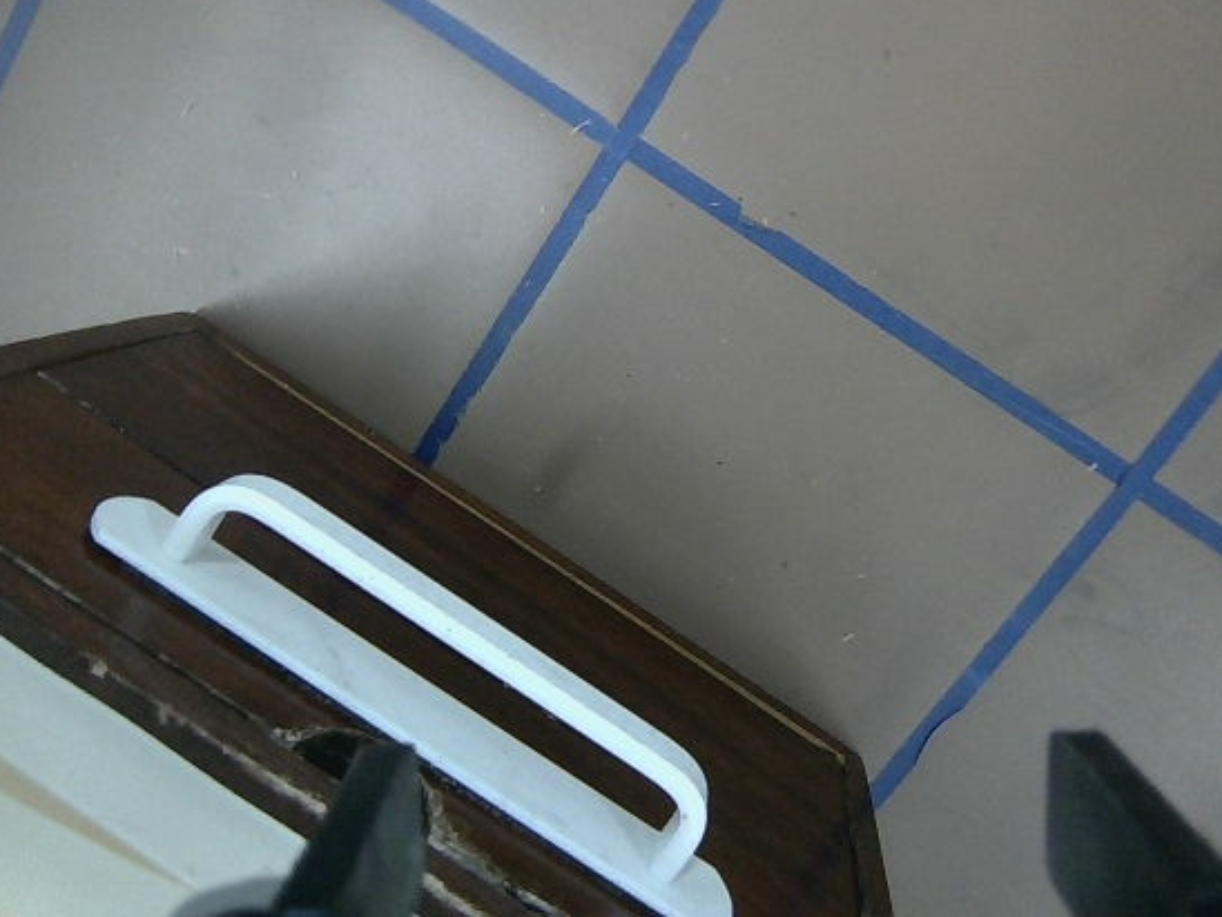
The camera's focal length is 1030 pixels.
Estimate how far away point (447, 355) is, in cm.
43.2
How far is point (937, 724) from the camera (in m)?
0.437
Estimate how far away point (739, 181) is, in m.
0.406
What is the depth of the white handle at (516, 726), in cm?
27.8
